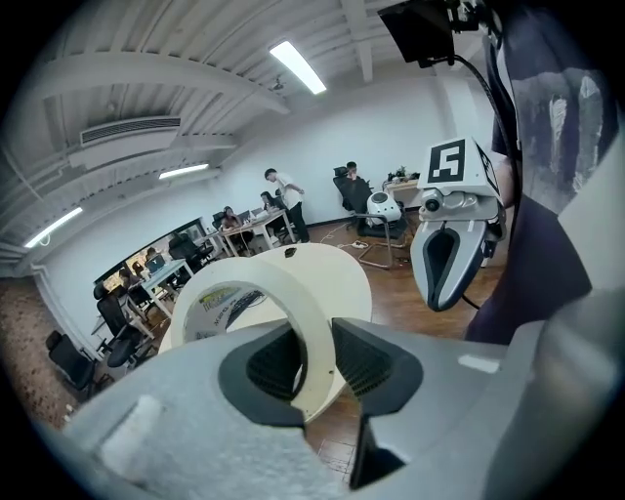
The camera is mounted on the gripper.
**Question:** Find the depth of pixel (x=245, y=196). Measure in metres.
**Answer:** It's roughly 3.67 m from the lens.

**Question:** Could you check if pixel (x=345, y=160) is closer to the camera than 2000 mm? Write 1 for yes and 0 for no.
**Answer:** 0

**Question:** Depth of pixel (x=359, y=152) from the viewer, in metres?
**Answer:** Somewhere near 2.49 m.

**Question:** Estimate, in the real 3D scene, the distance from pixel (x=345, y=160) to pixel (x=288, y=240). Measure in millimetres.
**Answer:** It comes to 2074 mm.

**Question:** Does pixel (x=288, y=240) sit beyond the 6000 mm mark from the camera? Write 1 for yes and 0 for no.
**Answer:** 0

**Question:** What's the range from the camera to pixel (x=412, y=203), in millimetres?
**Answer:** Approximately 2670 mm.

